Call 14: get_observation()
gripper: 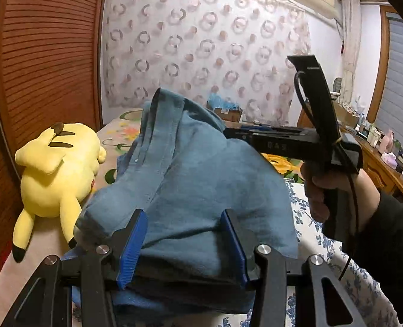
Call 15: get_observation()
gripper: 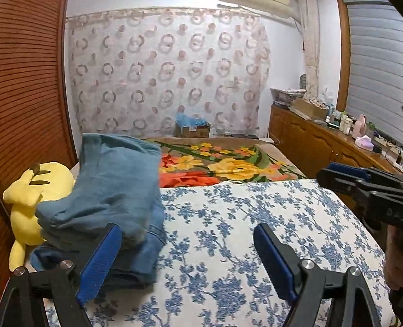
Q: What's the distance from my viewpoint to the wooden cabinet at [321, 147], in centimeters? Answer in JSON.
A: {"estimate_cm": 139.3}
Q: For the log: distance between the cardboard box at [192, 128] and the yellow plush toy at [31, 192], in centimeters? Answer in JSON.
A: {"estimate_cm": 158.6}
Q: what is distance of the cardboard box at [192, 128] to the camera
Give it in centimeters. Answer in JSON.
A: {"estimate_cm": 184.7}
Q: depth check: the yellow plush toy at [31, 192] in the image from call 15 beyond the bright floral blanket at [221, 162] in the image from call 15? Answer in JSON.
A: {"estimate": false}
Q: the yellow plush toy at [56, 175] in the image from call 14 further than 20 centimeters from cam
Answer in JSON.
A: {"estimate": true}
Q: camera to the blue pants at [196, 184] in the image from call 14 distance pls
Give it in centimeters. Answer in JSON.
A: {"estimate_cm": 12.8}
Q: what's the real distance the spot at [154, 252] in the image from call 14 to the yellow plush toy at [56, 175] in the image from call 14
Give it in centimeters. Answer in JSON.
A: {"estimate_cm": 40.4}
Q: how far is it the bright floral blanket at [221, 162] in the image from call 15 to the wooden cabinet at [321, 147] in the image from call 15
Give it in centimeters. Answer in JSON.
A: {"estimate_cm": 97.5}
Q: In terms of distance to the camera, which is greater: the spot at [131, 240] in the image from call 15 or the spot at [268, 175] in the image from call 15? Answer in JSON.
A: {"estimate": "spot at [268, 175] in the image from call 15"}
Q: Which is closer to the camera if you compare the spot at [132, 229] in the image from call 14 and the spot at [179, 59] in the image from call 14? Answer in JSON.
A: {"estimate": "spot at [132, 229] in the image from call 14"}
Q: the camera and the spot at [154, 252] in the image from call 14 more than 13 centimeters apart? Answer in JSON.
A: {"estimate": false}
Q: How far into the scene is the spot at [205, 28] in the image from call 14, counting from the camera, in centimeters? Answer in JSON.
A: {"estimate_cm": 146.1}
